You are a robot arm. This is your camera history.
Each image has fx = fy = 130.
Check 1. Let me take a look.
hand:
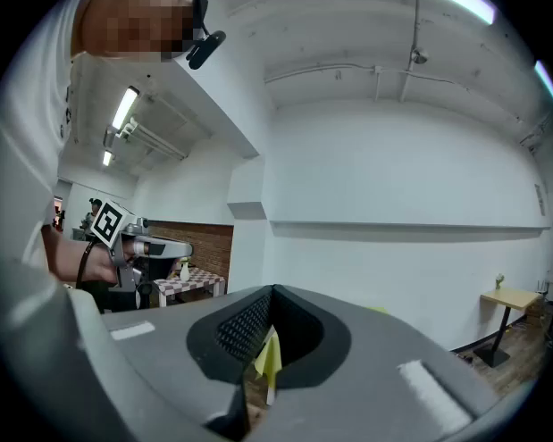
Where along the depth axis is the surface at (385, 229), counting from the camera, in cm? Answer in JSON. {"answer_cm": 103.8}
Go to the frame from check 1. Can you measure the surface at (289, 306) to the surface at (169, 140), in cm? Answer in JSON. {"answer_cm": 377.7}
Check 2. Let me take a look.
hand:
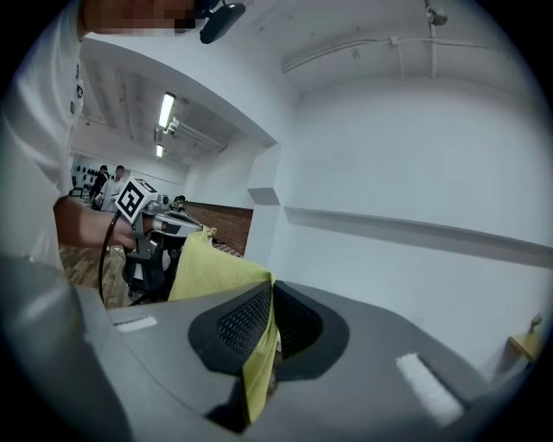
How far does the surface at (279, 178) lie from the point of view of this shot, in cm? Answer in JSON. {"answer_cm": 122.6}
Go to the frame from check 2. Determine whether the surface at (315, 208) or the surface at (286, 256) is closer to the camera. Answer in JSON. {"answer": "surface at (315, 208)"}
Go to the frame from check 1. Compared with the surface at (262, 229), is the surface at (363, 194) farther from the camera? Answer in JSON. {"answer": false}
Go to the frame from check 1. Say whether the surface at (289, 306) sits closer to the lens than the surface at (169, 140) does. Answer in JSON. {"answer": true}
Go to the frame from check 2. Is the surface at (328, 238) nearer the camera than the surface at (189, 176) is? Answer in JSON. {"answer": true}
